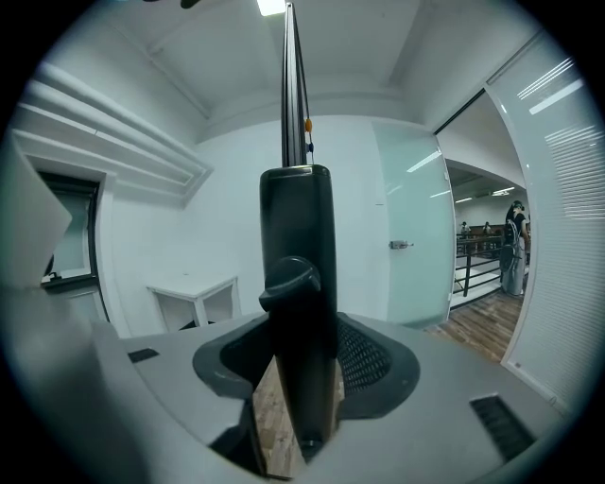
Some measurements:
Q: Between point <386, 286> and point <300, 236>, which is at greater depth? Tell me briefly.
A: It would be point <386, 286>.
Q: Checking: how far is point <434, 193> from my camera right now? Tell me briefly.
A: Around 120 cm.
Q: Quick one: depth of point <414, 280>? Tell me briefly.
A: The camera is 128 cm from point <414, 280>.
Q: Length of the straight line joining point <353, 264> and point <300, 236>? Tell me briefly.
A: They're about 137 cm apart.
